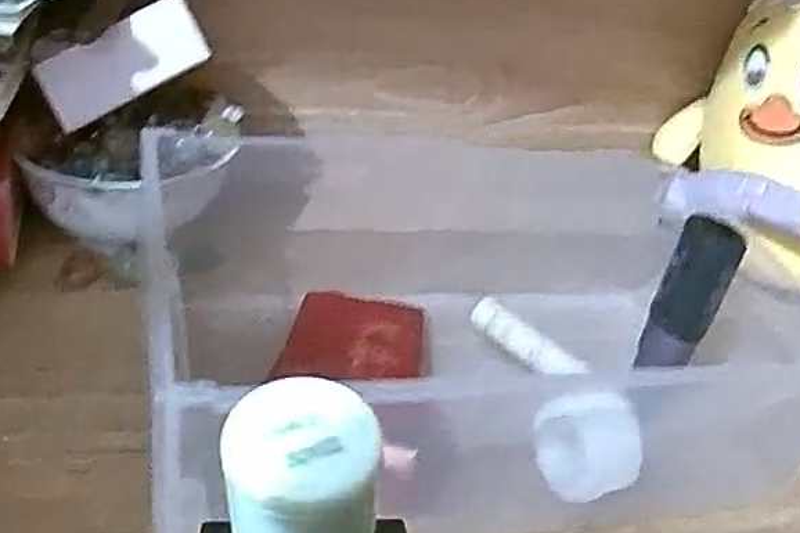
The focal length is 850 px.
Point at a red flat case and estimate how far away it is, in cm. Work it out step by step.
Pixel: (357, 337)
Endpoints: (287, 334), (428, 340)
Size in the image = √((428 - 287)² + (340 - 334)²) = 141 px
Actual size ≈ 5.9 cm
Distance from the camera = focal length · actual size / size in the image = 850 · 5.9 / 141 = 35.6 cm
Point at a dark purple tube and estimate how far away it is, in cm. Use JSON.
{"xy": [689, 292], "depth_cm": 29.8}
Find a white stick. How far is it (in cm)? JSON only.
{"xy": [528, 341], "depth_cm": 35.1}
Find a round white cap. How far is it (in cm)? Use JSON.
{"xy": [586, 447], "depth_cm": 25.8}
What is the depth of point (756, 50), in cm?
41.4
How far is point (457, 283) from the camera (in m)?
0.40
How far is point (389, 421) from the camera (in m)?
0.23
